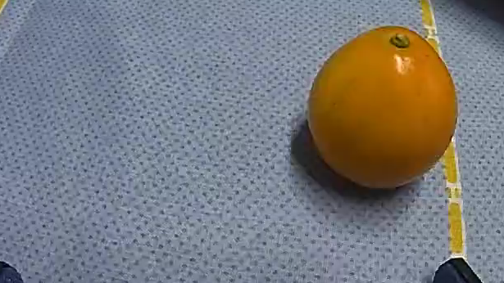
Please report the distance between the lens and the small orange. In cm, please. Format: JSON -> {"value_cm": 10.6}
Width across the small orange, please. In cm, please. Format: JSON -> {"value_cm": 3.7}
